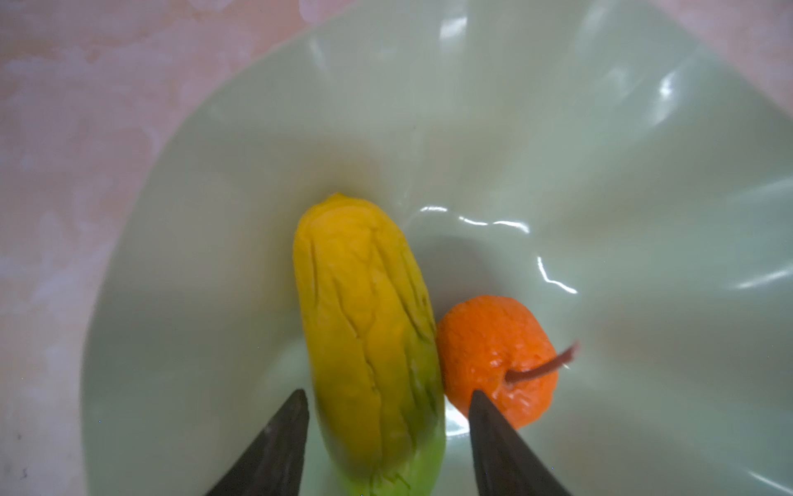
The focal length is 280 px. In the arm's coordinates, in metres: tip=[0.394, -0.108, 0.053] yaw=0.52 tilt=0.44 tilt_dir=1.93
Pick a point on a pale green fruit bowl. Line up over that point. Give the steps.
Pale green fruit bowl: at (574, 160)
Where the gripper would land: (385, 407)
Offset right in the picture ≈ 0.075 m
Offset up in the picture ≈ 0.081 m
Picture right, in the arm's axes = (cos(yaw), sin(yaw)) = (cos(0.52), sin(0.52)) = (0.868, 0.497)
Picture up, in the arm's axes = (-sin(yaw), cos(yaw)) = (-0.497, 0.868)
Move = offset right · picture right + offset up · picture up = 0.075 · (0.868, 0.497) + 0.081 · (-0.497, 0.868) = (0.025, 0.108) m
Target = tip + move = (0.394, -0.108) + (0.025, 0.108) = (0.419, 0.000) m
Distance to move = √(0.025² + 0.108²) = 0.111 m
Lined up already (within 0.02 m)? 0.111 ≥ 0.02, so no
